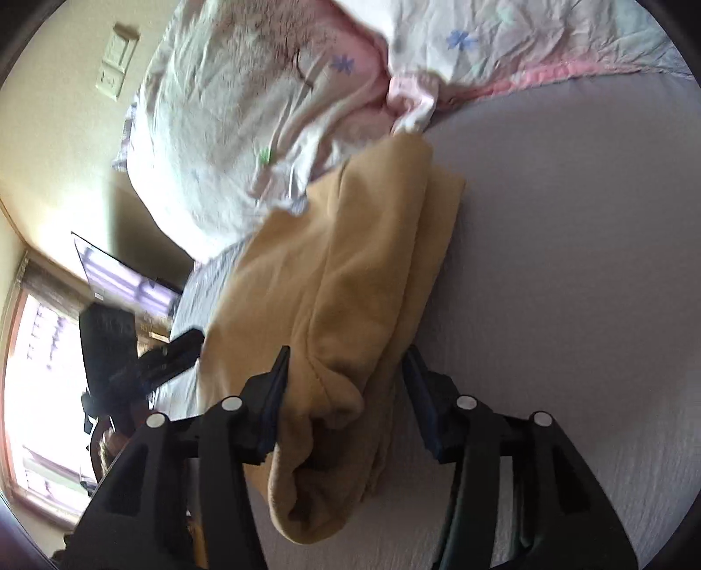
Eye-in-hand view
At which pixel can you see the garment, and how far away, in cm? Write "None" for anything that's not in the picture. -> (350, 272), 11.9cm
Along the viewing direction, how far away is point (536, 227)? -> 12.2cm
What's the z-distance of point (330, 388) from the camera? -> 9.6cm
